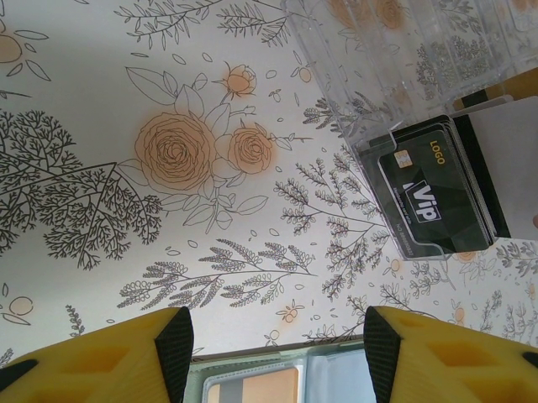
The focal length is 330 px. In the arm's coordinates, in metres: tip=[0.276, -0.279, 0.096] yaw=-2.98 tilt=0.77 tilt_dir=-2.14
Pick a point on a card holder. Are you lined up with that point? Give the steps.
Card holder: at (277, 382)
Where the gripper would land if it went straight down: (188, 285)
Error right in the image ≈ 0.051 m
Error up in the image ≈ -0.057 m
Image right, in the arm's axes = (cos(yaw), sin(yaw)) = (cos(-2.98), sin(-2.98)) = (-0.987, -0.161)
Image up, in the arm's axes = (-sin(yaw), cos(yaw)) = (0.161, -0.987)
Move = error right × image right + error up × image up = 0.051 × (-0.987, -0.161) + (-0.057) × (0.161, -0.987) = (-0.060, 0.048) m
Target = tip + move = (0.276, -0.279) + (-0.060, 0.048) = (0.216, -0.231) m
Length of the move = √((-0.060)² + 0.048²) = 0.077 m
Lined up (within 0.02 m)? 0.077 ≥ 0.02, so no
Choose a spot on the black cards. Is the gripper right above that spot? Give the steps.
Black cards: at (441, 189)
Where the gripper would land if it went straight down: (188, 285)
Error right in the image ≈ 0.146 m
Error up in the image ≈ 0.051 m
Image right, in the arm's axes = (cos(yaw), sin(yaw)) = (cos(-2.98), sin(-2.98)) = (-0.987, -0.161)
Image up, in the arm's axes = (-sin(yaw), cos(yaw)) = (0.161, -0.987)
Move = error right × image right + error up × image up = 0.146 × (-0.987, -0.161) + 0.051 × (0.161, -0.987) = (-0.136, -0.074) m
Target = tip + move = (0.276, -0.279) + (-0.136, -0.074) = (0.140, -0.353) m
Length of the move = √((-0.136)² + (-0.074)²) = 0.155 m
Lined up (within 0.02 m)? 0.155 ≥ 0.02, so no
